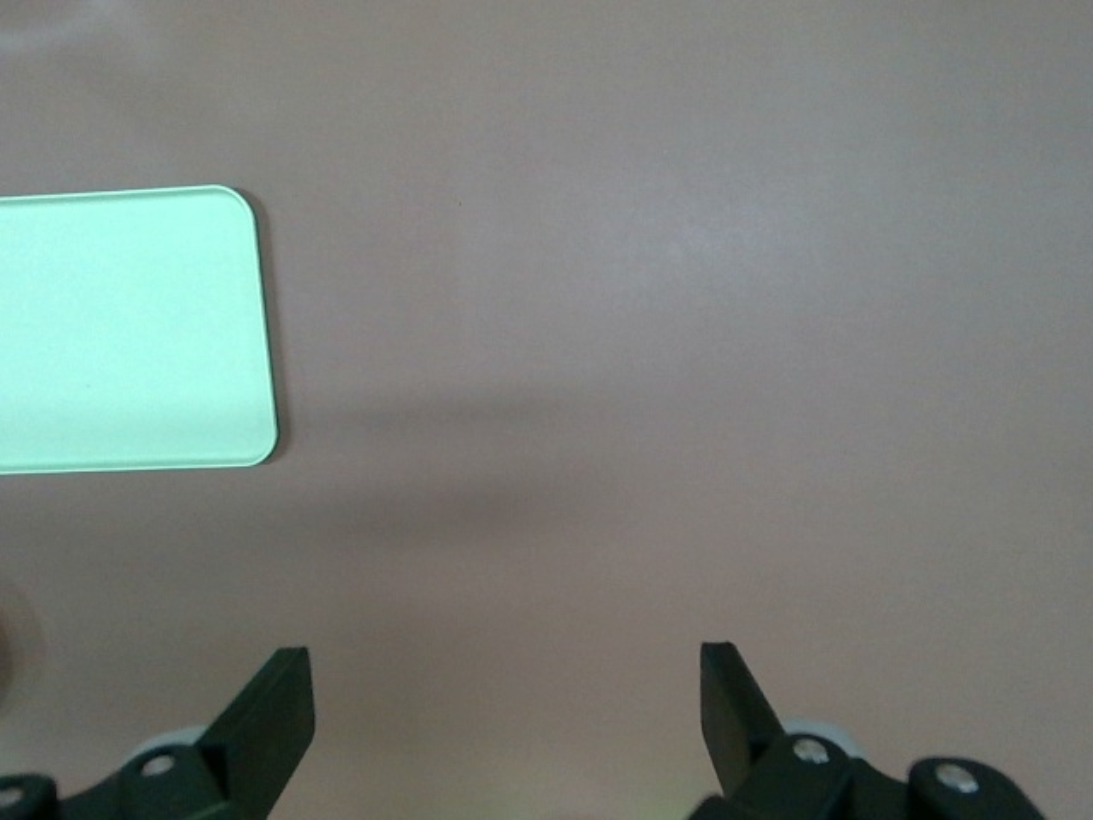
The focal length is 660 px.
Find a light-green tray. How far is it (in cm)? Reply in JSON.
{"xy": [134, 345], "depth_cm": 64.1}
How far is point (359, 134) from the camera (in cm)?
60.0
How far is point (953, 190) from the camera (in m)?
0.575
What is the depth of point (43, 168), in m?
0.623
